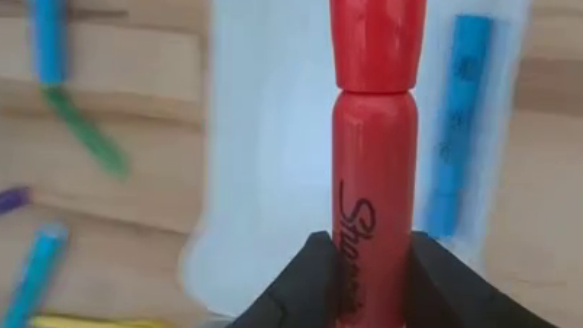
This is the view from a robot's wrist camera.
**how much farther is the spot at (460, 48) compared to the red marker located at (373, 113)
(in cm)**
I'd say 12.2 centimeters.

**Who's closer to the camera, the spot at (238, 238) or the spot at (293, 29)?**
Closer: the spot at (293, 29)

**How far off is the spot at (68, 160) from whoever took this picture? (in cm)**
It's 35.9 centimeters away.

**What distance separates the spot at (222, 224) from the camera? (in cm)**
Looks like 32.4 centimeters.

**Find the real distance, not the image one, between the red marker located at (373, 113) and the spot at (238, 238). (in cm)**
Looks like 22.8 centimeters.

